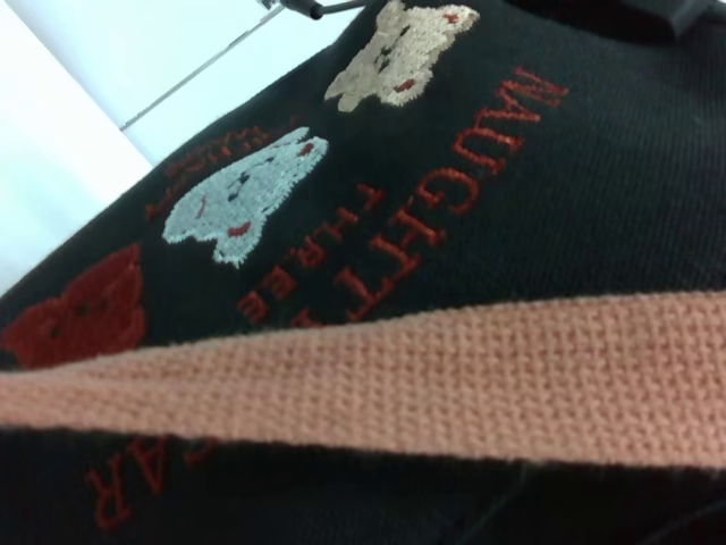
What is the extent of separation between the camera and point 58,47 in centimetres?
67.1

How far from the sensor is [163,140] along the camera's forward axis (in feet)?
2.35

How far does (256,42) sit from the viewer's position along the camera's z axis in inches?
27.37

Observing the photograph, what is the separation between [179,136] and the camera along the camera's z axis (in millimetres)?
716

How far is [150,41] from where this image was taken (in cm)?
68.2

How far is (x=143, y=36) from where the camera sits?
2.231 ft

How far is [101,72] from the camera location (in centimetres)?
68.5

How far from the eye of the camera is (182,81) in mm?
699

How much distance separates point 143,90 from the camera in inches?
27.44
